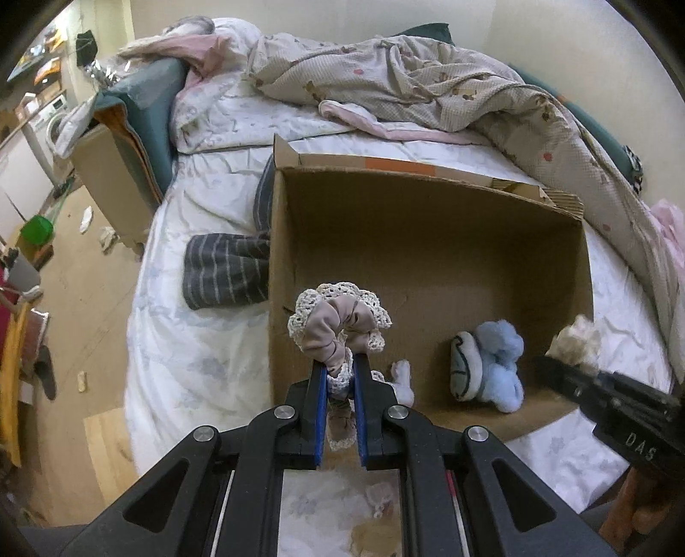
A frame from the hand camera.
**Depth reading at the striped cloth at (227,274)? Use cm. Number only.**
26.6

**Can you tell how far the spot at pixel (484,376) is from the camera? Use cm. Number only.**
20.4

**Which one is deeper in the image, the box at (428,240) or the spot at pixel (215,413)?**
box at (428,240)

**Is the spot at pixel (508,252) nearer to the point the photo was taken from than the spot at pixel (129,189)?**
yes

**which is deeper the spot at pixel (279,386) or the spot at pixel (314,512)**
spot at pixel (314,512)

**How much distance separates the camera from the spot at pixel (306,278)? Use cm. Number only.**
24.5

**What's the straight distance from the striped cloth at (227,274) over to the box at (428,240)? Use cm. Number only.**
21.6

